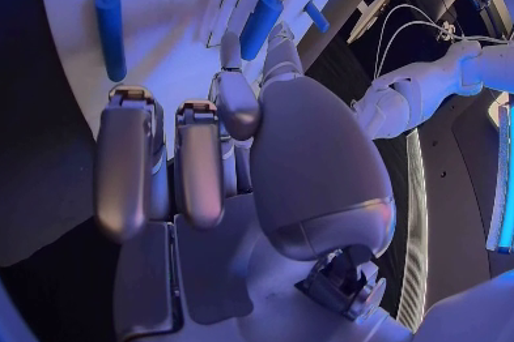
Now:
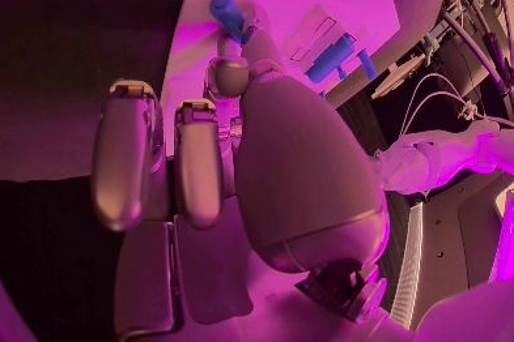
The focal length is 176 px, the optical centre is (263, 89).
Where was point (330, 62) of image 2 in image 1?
[255, 33]
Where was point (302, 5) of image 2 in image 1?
out of view
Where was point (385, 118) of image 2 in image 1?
[365, 58]
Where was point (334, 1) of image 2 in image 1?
out of view
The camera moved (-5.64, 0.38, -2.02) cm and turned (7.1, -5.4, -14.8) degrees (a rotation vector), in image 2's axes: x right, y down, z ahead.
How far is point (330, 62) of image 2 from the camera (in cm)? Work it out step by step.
Match in image 1: (255, 33)
Lens distortion: too large to triangulate
Depth ≈ 18.5 cm
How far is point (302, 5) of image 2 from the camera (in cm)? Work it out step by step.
Match in image 1: out of view, so can't triangulate
Depth ≈ 13.9 cm
